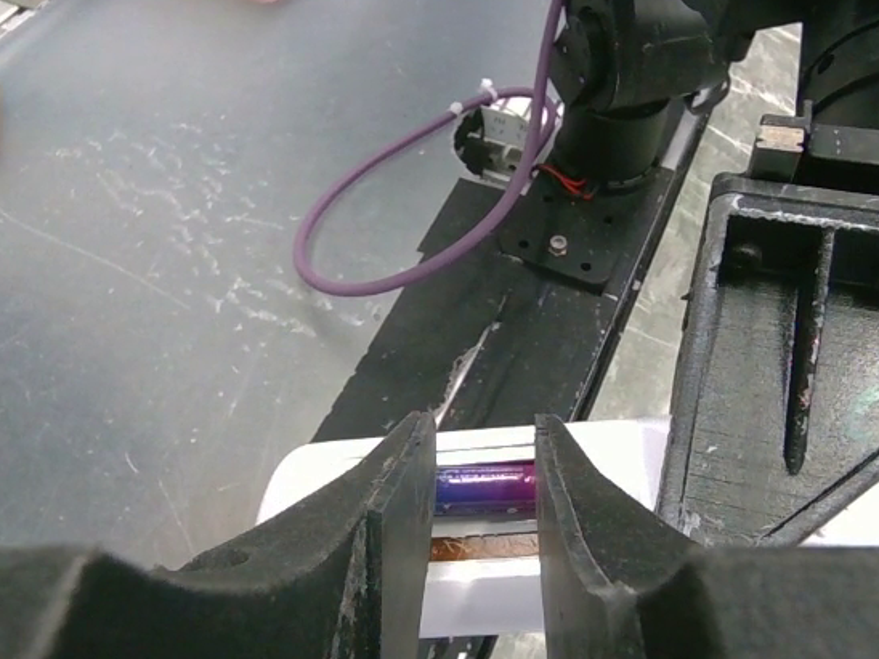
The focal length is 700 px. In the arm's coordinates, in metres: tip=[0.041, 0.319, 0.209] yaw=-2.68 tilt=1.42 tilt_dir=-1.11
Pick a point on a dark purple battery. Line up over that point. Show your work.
Dark purple battery: pixel (480, 491)
Where the gripper would land: (482, 444)
Error right in the image ~ 0.000 m
Error up in the image ~ -0.011 m
Image right, in the arm's axes = (cos(yaw), sin(yaw)) = (cos(-2.68), sin(-2.68)) = (-0.895, -0.445)
Image up, in the arm's axes = (-sin(yaw), cos(yaw)) = (0.445, -0.895)
Move = error right * image right + error up * image up = 0.000 * (-0.895, -0.445) + (-0.011) * (0.445, -0.895) = (-0.005, 0.010) m
Target = tip + move = (0.041, 0.319) + (-0.005, 0.010) = (0.036, 0.329) m
Length of the move = sqrt((-0.005)**2 + 0.010**2) = 0.011 m
Lined up already (within 0.02 m)? 0.011 < 0.02, so yes
